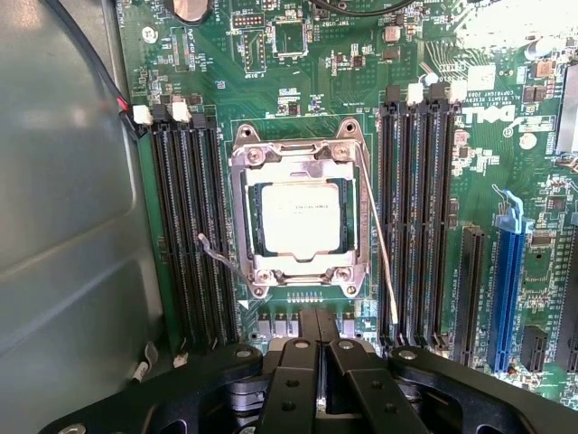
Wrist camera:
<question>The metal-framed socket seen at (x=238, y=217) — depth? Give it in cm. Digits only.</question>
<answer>20.6</answer>
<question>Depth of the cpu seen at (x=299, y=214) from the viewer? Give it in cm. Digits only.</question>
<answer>19.9</answer>
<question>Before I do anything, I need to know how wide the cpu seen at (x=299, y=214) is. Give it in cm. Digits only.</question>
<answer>4.4</answer>
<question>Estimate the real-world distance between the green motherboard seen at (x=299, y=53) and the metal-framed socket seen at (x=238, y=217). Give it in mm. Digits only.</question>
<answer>93</answer>
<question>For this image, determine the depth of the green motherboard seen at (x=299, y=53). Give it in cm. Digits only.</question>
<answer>18.1</answer>
